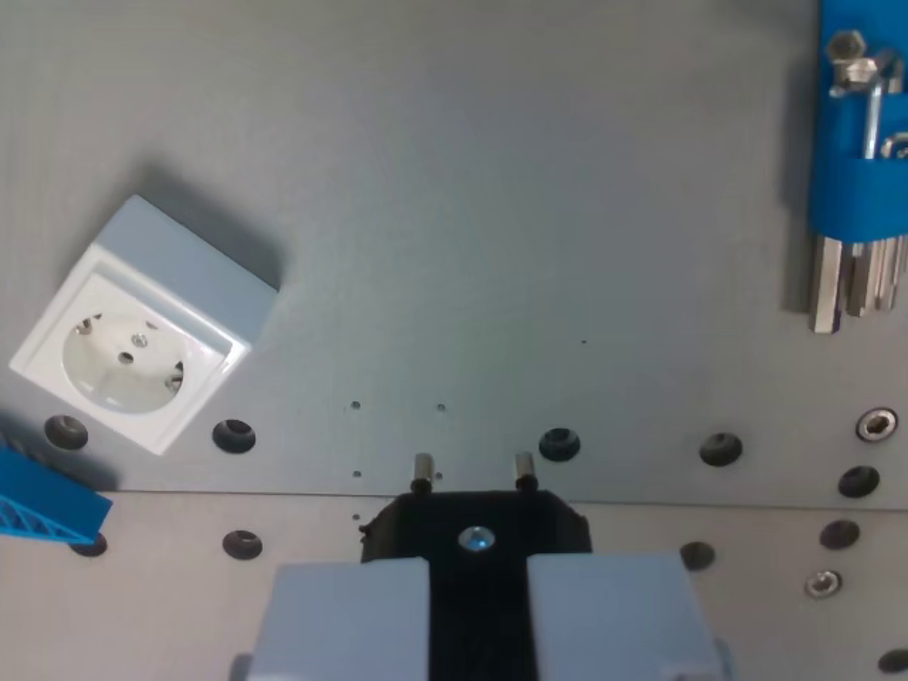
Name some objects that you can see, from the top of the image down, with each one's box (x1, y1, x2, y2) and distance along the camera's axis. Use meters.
blue plastic part: [810, 0, 908, 243]; 0.303 m
blue hex key set: [809, 0, 908, 333]; 0.304 m
white power socket: [10, 196, 277, 454]; 0.287 m
blue plastic part: [0, 447, 112, 545]; 0.354 m

